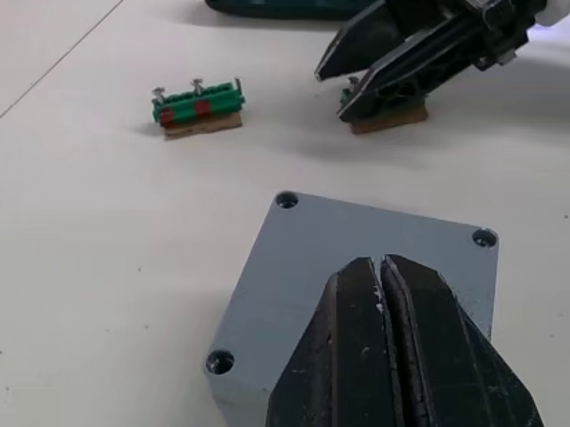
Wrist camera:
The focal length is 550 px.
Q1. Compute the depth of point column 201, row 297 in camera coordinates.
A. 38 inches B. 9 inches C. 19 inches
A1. B

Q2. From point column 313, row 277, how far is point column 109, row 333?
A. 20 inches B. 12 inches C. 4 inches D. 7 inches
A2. C

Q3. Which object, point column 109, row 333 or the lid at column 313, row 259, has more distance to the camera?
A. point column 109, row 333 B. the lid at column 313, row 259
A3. A

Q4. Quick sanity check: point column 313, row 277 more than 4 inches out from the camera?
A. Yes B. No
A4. A

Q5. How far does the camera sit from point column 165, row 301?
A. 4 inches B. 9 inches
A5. B

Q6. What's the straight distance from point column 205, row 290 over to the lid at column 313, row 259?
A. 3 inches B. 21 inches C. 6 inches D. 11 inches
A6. A

